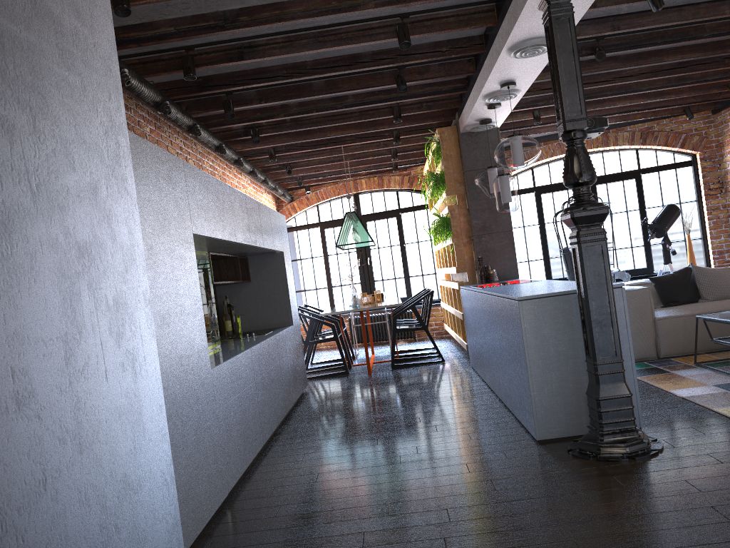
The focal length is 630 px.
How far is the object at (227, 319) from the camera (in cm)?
588.1
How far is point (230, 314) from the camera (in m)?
5.962
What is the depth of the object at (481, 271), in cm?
641.2
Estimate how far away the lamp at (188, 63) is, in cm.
417.3
